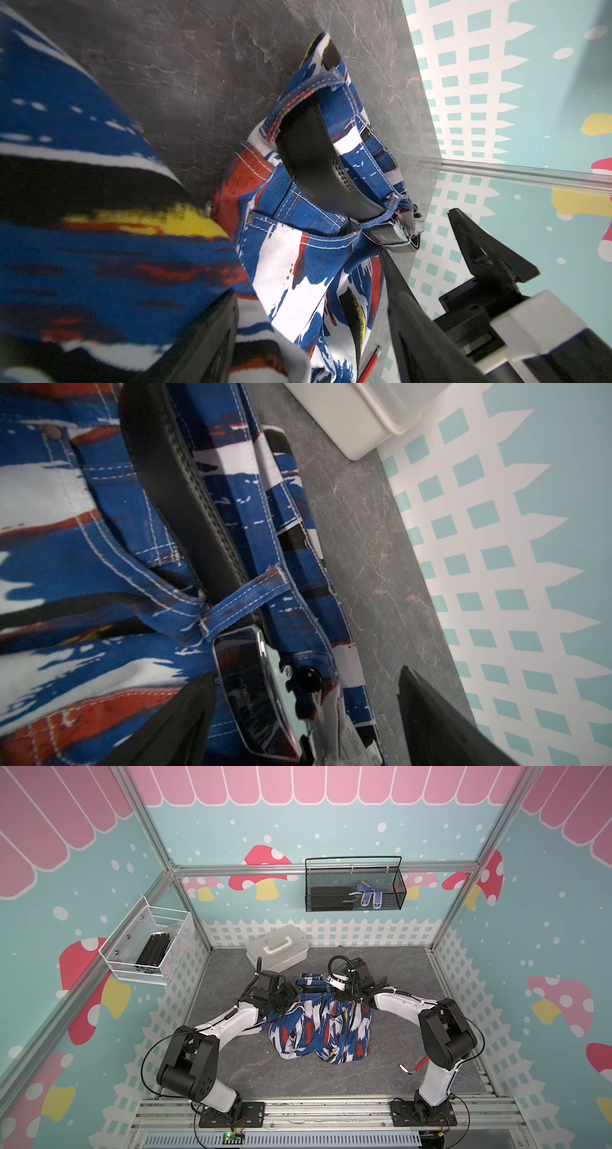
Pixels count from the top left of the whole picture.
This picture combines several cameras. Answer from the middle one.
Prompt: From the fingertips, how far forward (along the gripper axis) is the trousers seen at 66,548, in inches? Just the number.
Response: 1.3

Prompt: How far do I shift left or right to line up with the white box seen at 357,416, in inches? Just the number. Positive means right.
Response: 2.5

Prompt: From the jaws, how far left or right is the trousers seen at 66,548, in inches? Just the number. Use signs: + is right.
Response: -4.5

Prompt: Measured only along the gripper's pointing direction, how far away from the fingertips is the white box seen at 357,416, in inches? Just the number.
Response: 9.4

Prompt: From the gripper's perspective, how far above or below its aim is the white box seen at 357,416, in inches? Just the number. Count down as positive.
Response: -5.0

